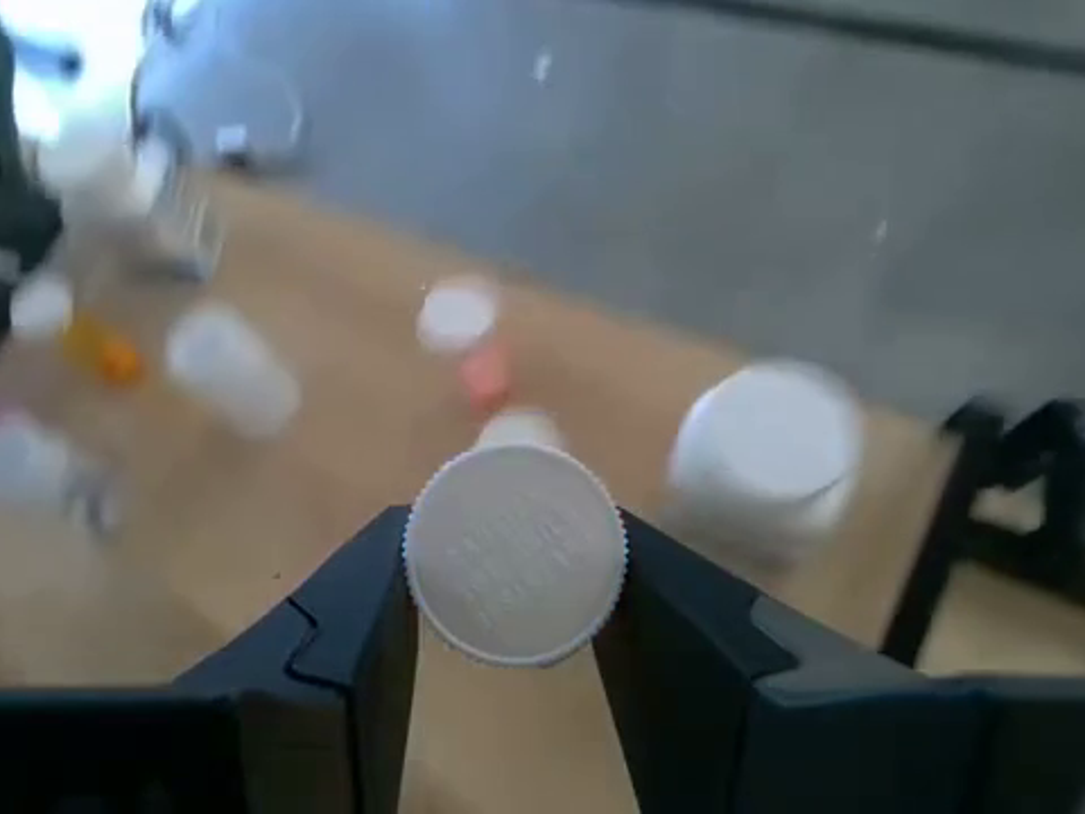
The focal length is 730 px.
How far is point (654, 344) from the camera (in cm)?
30.3
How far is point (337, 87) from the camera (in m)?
1.841
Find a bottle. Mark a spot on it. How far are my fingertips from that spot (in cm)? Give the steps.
Where the fingertips would meet: at (510, 532), depth ≈ 10.9 cm
Bottle: at (514, 555), depth ≈ 8.6 cm
Forward = object depth - fingertip depth = 8.6 - 10.9 = -2.3 cm
Right of the fingertips ≈ -0.2 cm
Down from the fingertips ≈ -0.1 cm
Total distance = sqrt(forward^2 + right^2 + down^2) = sqrt((-2.3)^2 + (-0.2)^2 + (-0.1)^2) = 2.3 cm
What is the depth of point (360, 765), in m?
0.063
